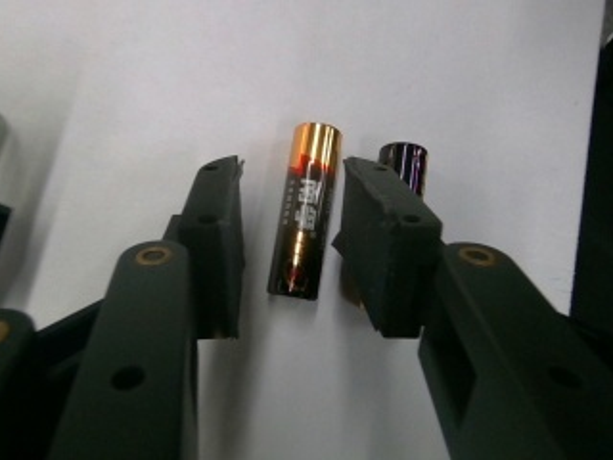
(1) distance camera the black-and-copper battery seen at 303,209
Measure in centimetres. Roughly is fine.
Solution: 11cm
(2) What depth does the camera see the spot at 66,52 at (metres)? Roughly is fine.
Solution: 0.12m
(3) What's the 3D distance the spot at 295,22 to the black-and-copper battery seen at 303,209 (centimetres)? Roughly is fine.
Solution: 7cm
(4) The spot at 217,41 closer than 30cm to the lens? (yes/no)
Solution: Yes
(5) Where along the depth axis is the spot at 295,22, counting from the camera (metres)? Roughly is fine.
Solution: 0.14m
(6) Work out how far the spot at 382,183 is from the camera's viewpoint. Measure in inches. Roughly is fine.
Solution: 4in
